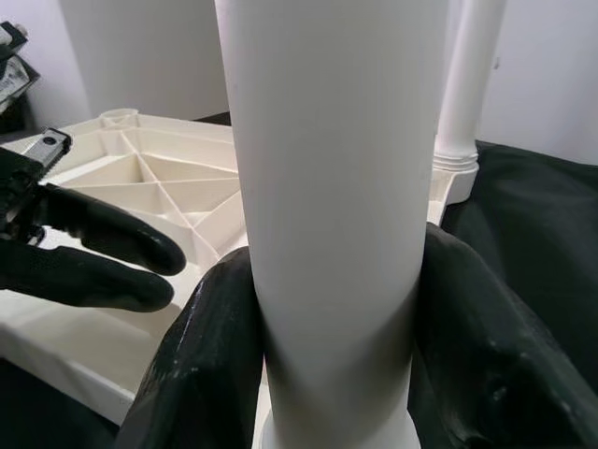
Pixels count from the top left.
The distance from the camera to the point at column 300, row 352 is 2.8 inches.
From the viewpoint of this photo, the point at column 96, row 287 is 6.5 inches away.
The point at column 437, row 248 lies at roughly 2.8 inches from the camera.
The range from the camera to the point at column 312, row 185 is 2.3 inches.
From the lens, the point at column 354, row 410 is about 2.9 inches away.
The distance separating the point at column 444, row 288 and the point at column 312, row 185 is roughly 1.1 inches.
